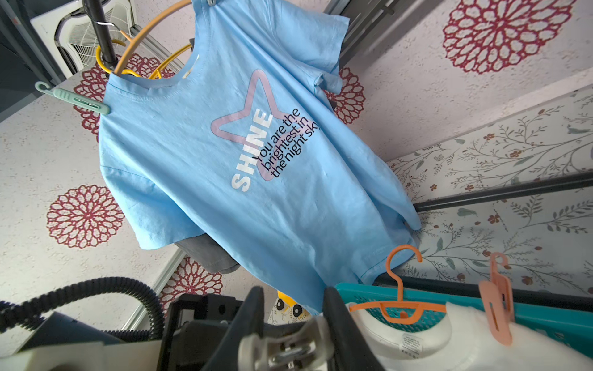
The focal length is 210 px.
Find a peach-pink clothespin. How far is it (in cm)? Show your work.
Position in the image: (495, 289)
Edge pixels: (482, 301), (512, 297)
Size in pixels = sqrt((512 - 482)^2 + (301 - 297)^2) = 30 px
Real size: about 2.9 cm
Distance from the camera = focal length * real size / size in pixels = 210 * 2.9 / 30 = 20.3 cm
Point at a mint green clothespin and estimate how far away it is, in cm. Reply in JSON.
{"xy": [62, 94], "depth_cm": 28.1}
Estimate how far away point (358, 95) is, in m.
0.60
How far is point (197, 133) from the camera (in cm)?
34.8
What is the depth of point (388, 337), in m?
0.30
